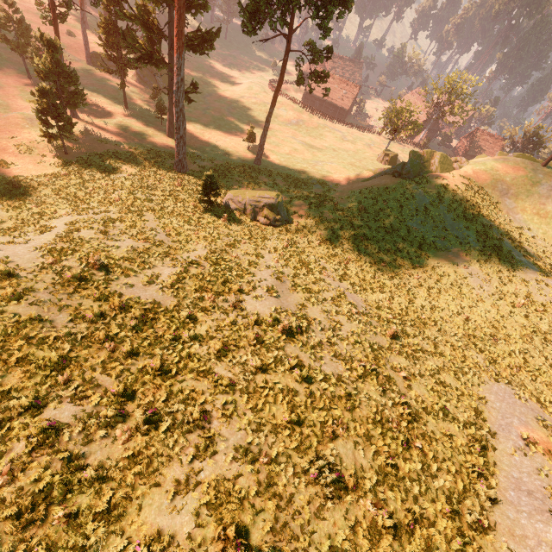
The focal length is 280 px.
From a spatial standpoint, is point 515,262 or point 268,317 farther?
point 515,262

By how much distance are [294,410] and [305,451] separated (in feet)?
4.09

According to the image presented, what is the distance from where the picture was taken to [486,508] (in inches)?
346

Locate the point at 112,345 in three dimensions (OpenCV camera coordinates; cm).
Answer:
(-553, 235, 934)

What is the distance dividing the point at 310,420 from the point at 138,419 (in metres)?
5.10

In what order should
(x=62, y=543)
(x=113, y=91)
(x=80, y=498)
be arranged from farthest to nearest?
1. (x=113, y=91)
2. (x=80, y=498)
3. (x=62, y=543)

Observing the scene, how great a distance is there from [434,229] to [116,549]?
1145 inches

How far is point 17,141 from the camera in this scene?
2638 centimetres

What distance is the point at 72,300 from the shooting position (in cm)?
1102

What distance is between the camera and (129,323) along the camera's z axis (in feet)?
34.8

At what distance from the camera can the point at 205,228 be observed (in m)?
21.3

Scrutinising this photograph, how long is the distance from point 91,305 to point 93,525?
739 cm

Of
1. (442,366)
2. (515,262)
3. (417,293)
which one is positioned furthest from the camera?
(515,262)

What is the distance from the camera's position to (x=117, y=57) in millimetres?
37969

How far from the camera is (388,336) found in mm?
15594

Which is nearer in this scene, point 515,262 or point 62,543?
point 62,543

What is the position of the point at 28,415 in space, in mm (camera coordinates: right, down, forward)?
(-6432, 3625, 7184)

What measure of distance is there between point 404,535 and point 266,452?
413cm

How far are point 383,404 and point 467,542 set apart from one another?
4010 millimetres

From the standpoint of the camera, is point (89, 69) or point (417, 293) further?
point (89, 69)

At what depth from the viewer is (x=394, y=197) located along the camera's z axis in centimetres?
2934

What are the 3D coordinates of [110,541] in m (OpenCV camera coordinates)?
(-3.38, 5.43, 5.65)

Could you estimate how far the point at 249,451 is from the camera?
24.3 feet
